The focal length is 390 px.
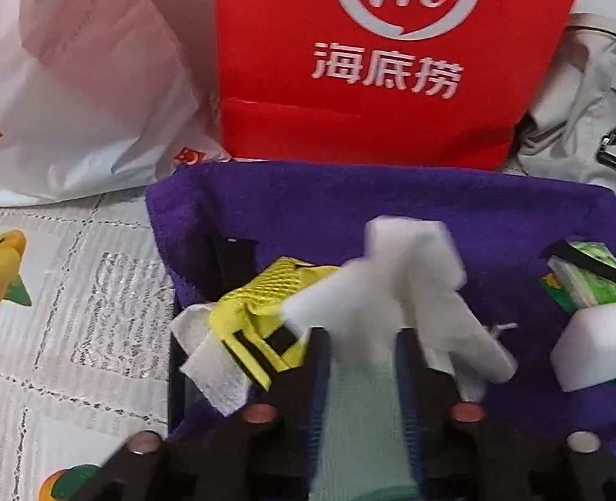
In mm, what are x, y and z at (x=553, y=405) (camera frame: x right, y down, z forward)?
(142, 95, 181)

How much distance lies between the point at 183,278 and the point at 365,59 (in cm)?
16.6

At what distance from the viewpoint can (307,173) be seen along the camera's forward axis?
235 millimetres

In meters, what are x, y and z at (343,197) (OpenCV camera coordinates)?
(0.022, -0.033, 0.242)

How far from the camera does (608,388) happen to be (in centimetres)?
18.3

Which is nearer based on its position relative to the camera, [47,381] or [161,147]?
[47,381]

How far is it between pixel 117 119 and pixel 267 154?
0.12 m

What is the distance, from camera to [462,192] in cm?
25.3

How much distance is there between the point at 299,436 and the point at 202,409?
87 millimetres

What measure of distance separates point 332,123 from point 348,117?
0.01 m

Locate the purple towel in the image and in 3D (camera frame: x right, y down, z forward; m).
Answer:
[493, 208], at (0.137, -0.031, 0.261)

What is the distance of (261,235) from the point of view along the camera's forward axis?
0.778 feet

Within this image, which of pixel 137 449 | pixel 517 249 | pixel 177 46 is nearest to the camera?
pixel 137 449

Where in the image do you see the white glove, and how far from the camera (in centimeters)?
(400, 283), 13.9 centimeters

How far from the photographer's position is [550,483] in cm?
5.8

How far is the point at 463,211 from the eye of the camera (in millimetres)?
259

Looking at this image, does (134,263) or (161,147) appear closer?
(134,263)

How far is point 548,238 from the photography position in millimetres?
261

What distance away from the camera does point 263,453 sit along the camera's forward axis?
2.95 inches
